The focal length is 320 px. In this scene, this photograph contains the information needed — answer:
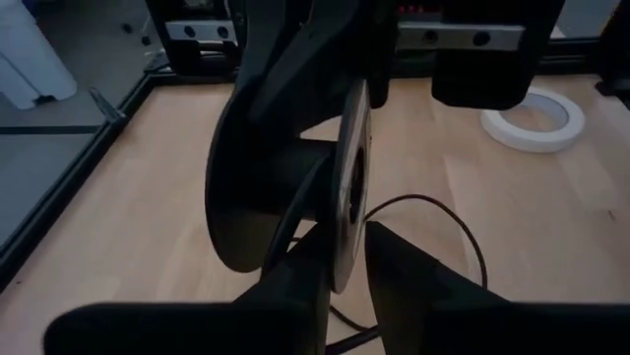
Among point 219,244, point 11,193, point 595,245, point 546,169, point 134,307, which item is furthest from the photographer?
point 11,193

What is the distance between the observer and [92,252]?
0.354 m

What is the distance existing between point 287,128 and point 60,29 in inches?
145.74

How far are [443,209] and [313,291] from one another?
12.26 inches

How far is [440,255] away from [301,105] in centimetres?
25.4

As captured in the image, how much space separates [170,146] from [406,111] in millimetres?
341

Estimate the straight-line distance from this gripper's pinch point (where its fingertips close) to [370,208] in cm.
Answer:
25.0

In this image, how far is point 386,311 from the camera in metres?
0.081

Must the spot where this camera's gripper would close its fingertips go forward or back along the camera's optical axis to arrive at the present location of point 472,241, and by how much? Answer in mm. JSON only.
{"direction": "forward", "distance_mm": 199}

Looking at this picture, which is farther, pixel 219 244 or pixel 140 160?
pixel 140 160

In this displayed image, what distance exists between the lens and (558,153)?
1.236 feet

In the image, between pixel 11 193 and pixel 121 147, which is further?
pixel 11 193

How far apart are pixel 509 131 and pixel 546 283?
0.603ft

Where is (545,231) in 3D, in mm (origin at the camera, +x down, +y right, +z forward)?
(51, 228, 314)

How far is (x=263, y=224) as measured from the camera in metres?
0.129

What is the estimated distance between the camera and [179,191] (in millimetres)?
399

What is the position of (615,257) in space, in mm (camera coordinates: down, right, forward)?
(72, 276, 291)

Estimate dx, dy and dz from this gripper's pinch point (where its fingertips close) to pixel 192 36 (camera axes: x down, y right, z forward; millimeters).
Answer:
(-95, -77, 59)

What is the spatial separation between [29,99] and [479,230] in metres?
2.599

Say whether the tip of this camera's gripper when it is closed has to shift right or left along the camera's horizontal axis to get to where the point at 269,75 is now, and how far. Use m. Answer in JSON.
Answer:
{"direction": "left", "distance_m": 0.027}

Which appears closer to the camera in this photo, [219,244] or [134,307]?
[134,307]

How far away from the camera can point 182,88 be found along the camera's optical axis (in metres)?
0.556

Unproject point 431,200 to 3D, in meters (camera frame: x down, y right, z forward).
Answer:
(0.023, 0.126, 0.349)

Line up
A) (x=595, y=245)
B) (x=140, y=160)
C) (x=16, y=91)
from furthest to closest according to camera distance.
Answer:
(x=16, y=91) → (x=140, y=160) → (x=595, y=245)

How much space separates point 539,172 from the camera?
36.1 cm

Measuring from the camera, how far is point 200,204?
384 mm

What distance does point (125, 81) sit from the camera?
208.9 cm
